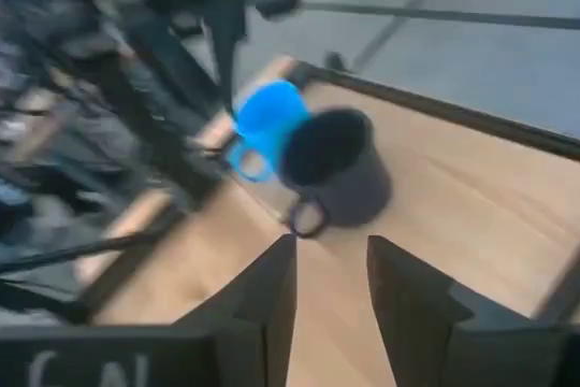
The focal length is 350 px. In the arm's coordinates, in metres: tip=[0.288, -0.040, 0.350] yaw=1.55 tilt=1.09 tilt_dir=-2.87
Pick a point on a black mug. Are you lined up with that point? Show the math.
Black mug: pixel (348, 197)
Where the gripper would land, going straight down: (462, 374)
Error right in the picture ≈ -0.056 m
Error up in the picture ≈ 0.148 m
Picture right, in the arm's axes = (cos(yaw), sin(yaw)) = (cos(1.55), sin(1.55)) = (0.021, 1.000)
Picture up, in the arm's axes = (-sin(yaw), cos(yaw)) = (-1.000, 0.021)
Move = error right × picture right + error up × picture up = -0.056 × (0.021, 1.000) + 0.148 × (-1.000, 0.021) = (-0.149, -0.053) m
New position = tip + move = (0.288, -0.040) + (-0.149, -0.053) = (0.139, -0.093) m
Distance to move = √((-0.149)² + (-0.053)²) = 0.158 m
Lined up (within 0.02 m)? 0.158 ≥ 0.02, so no
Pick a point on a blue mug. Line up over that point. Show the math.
Blue mug: pixel (277, 95)
Where the gripper would land, going straight down: (462, 374)
Error right in the picture ≈ -0.124 m
Error up in the picture ≈ 0.306 m
Picture right, in the arm's axes = (cos(yaw), sin(yaw)) = (cos(1.55), sin(1.55)) = (0.021, 1.000)
Picture up, in the arm's axes = (-sin(yaw), cos(yaw)) = (-1.000, 0.021)
Move = error right × picture right + error up × picture up = -0.124 × (0.021, 1.000) + 0.306 × (-1.000, 0.021) = (-0.309, -0.118) m
New position = tip + move = (0.288, -0.040) + (-0.309, -0.118) = (-0.021, -0.158) m
Distance to move = √((-0.309)² + (-0.118)²) = 0.331 m
Lined up before moving (within 0.02 m)? 0.331 ≥ 0.02, so no
